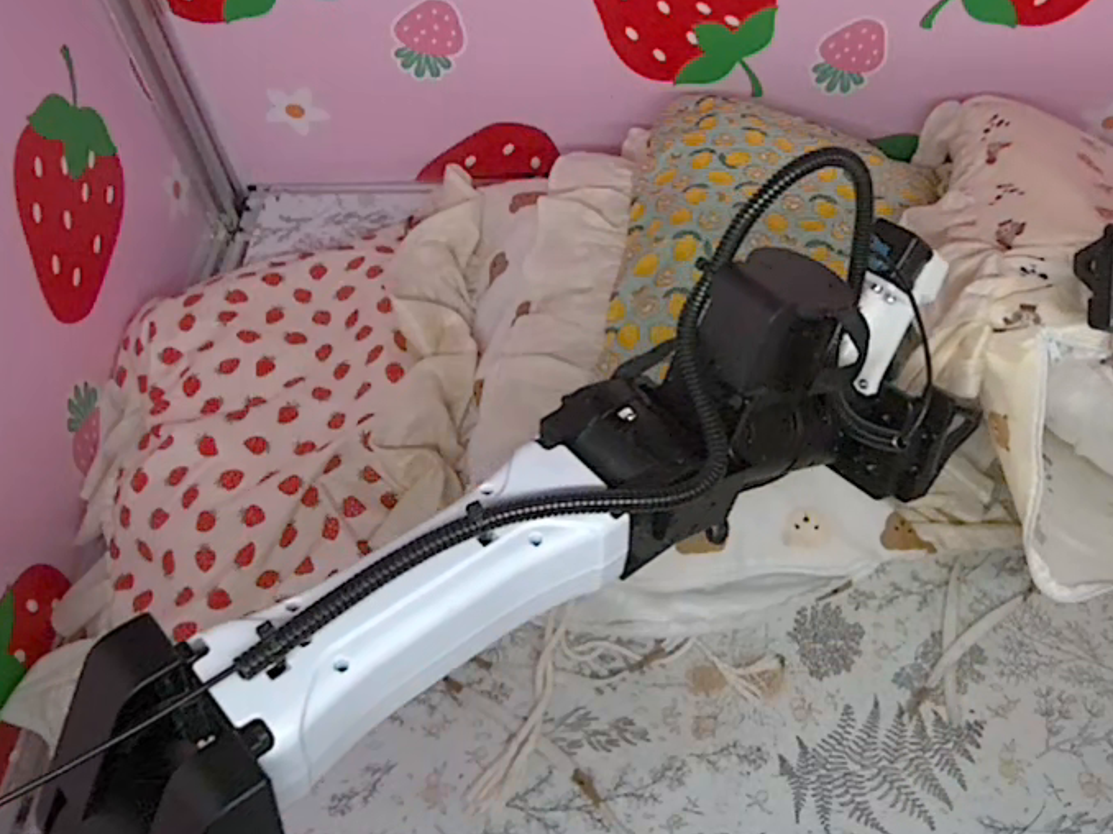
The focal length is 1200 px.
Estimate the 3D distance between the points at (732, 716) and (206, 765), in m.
0.53
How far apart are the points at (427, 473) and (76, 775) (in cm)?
48.5
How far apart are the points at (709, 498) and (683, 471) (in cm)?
2.4
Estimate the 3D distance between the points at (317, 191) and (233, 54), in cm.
16.8
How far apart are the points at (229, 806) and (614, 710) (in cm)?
52.1
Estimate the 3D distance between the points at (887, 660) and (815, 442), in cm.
34.9
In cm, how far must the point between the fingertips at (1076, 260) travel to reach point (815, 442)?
27.5
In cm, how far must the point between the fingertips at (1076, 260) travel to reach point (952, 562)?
28.8
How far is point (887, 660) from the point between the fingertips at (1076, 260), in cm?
34.3
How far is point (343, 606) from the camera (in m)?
0.47
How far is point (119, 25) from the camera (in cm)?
106.8
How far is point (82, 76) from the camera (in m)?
1.01
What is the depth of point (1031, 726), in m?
0.89
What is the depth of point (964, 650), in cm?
92.7
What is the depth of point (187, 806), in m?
0.41
